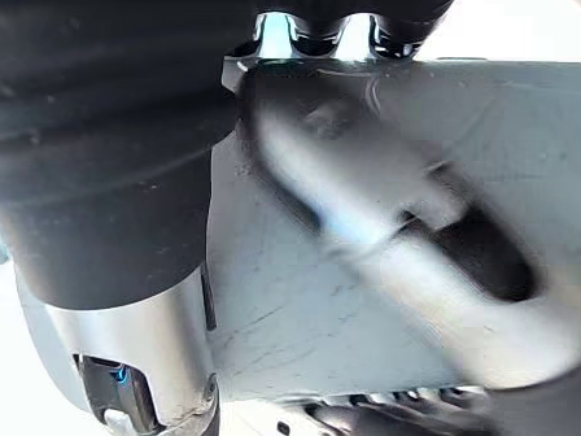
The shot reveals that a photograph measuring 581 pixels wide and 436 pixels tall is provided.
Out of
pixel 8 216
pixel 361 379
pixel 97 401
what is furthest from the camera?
pixel 361 379

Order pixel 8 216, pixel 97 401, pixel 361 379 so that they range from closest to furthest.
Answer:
pixel 8 216, pixel 97 401, pixel 361 379

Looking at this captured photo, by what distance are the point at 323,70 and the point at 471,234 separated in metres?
0.053

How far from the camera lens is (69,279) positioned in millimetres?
60

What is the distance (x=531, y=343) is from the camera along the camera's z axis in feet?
0.218

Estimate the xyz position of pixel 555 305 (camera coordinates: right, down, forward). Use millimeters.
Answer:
(43, 14, 67)

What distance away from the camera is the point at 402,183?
0.222ft

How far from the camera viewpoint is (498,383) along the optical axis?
7.1 centimetres

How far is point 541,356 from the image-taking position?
0.217 ft

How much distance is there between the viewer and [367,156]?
69 mm

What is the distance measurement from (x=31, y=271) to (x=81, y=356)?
0.019 meters

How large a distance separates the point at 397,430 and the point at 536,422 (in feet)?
0.155

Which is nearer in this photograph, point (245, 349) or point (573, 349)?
point (573, 349)

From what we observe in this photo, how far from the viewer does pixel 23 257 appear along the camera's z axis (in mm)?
58

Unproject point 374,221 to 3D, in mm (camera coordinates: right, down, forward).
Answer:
(14, 1, 67)

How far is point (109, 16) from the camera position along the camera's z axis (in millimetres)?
41

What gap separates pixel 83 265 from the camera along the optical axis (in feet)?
0.192

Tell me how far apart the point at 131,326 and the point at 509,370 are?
64 mm

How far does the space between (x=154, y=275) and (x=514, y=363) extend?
0.061 meters

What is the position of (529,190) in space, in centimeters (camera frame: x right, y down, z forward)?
(5.6, -0.7, 9.6)

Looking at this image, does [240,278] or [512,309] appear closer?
[512,309]

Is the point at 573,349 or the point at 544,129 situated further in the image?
the point at 544,129
